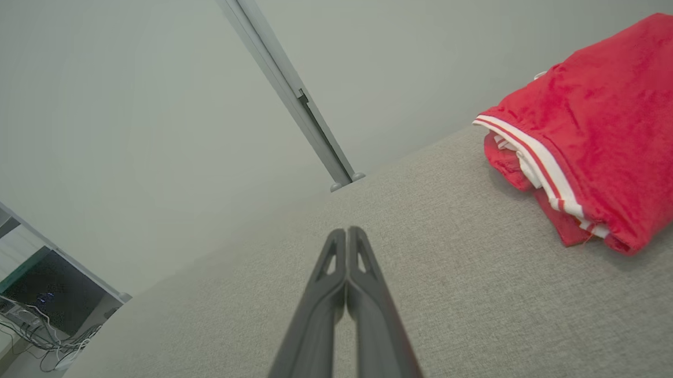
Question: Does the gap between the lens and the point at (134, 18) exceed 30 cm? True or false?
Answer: True.

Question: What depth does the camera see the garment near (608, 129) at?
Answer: 20.0 cm.

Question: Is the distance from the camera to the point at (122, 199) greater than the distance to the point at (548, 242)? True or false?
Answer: True.

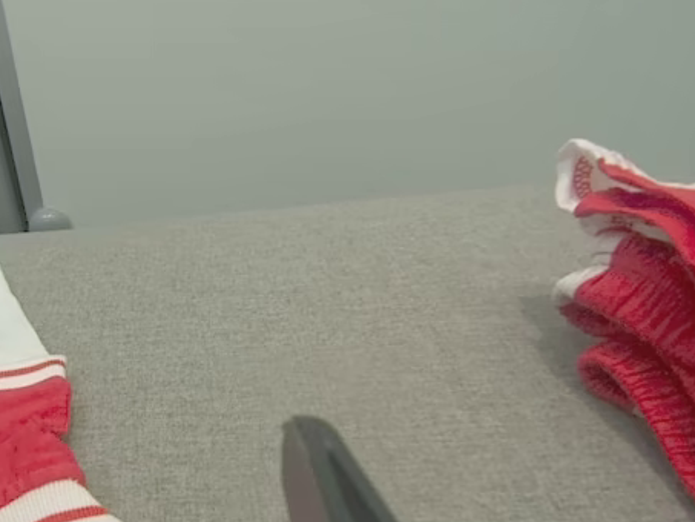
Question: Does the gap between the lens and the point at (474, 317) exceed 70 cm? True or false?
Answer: False.

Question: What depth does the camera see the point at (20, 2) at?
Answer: 58.8 cm.

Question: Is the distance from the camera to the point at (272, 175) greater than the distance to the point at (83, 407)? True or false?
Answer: True.

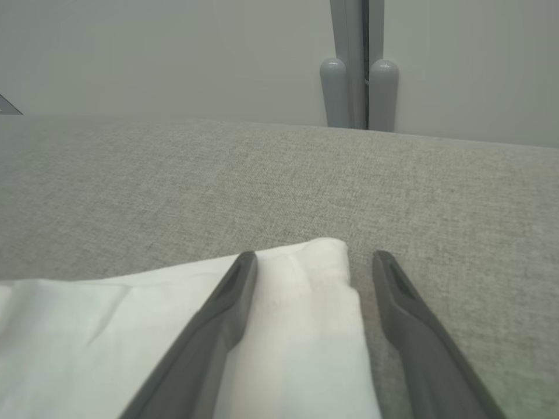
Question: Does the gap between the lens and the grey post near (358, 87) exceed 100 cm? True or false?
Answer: False.

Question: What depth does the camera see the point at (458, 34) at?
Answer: 30.4 cm.

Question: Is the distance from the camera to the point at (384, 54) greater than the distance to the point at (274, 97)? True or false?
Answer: False.

